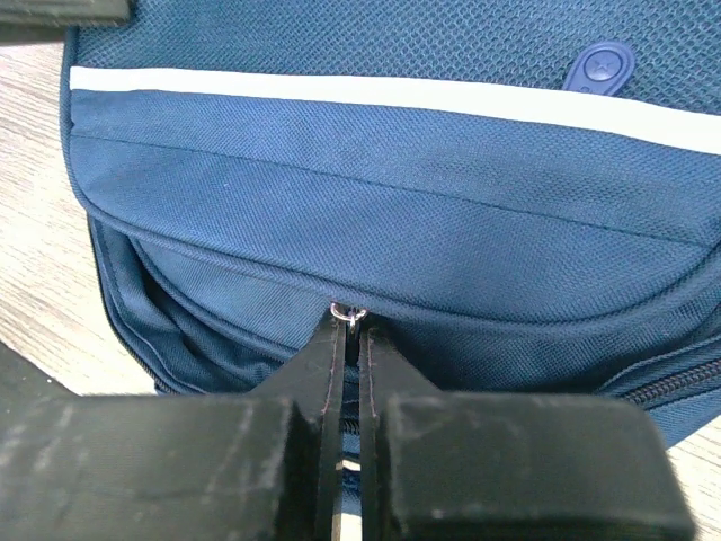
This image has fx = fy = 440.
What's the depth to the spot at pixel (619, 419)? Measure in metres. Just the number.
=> 0.034
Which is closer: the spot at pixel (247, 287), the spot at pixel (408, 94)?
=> spot at pixel (408, 94)
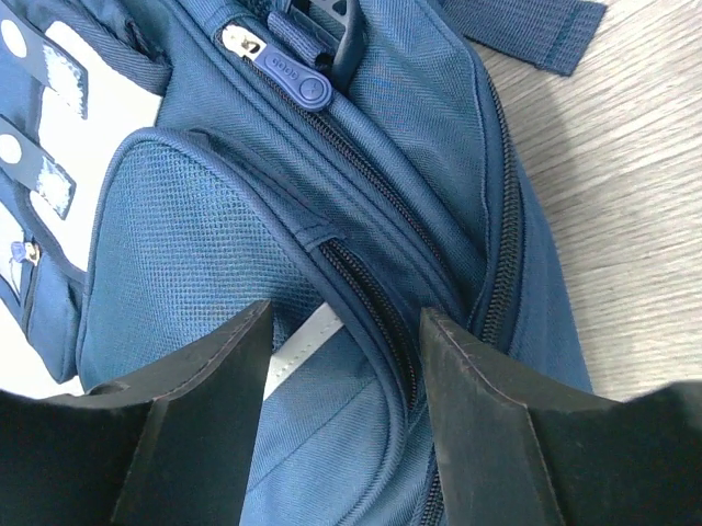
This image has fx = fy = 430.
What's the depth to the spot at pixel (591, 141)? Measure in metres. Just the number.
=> 0.162
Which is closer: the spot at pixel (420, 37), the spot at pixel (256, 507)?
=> spot at pixel (420, 37)
